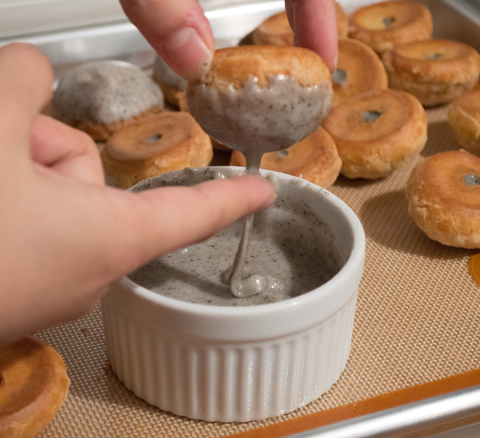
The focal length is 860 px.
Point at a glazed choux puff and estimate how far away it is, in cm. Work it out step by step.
Position in the image: (261, 97)
Endpoints: (188, 106), (330, 87)
Size in the image = √((330 - 188)² + (106 - 87)²) = 143 px
True size ≈ 4.7 cm
Distance from the camera = focal length · true size / size in the image = 860 · 4.7 / 143 = 28.3 cm
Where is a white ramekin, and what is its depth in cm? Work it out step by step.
Position in the image: (239, 336)
Endpoints: (126, 384), (360, 277)
Size in the image = √((360 - 126)² + (384 - 277)²) = 257 px
True size ≈ 8.8 cm
Distance from the camera = focal length · true size / size in the image = 860 · 8.8 / 257 = 29.4 cm
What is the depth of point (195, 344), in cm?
28.2
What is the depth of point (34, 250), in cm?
21.7
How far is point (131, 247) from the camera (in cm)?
22.9
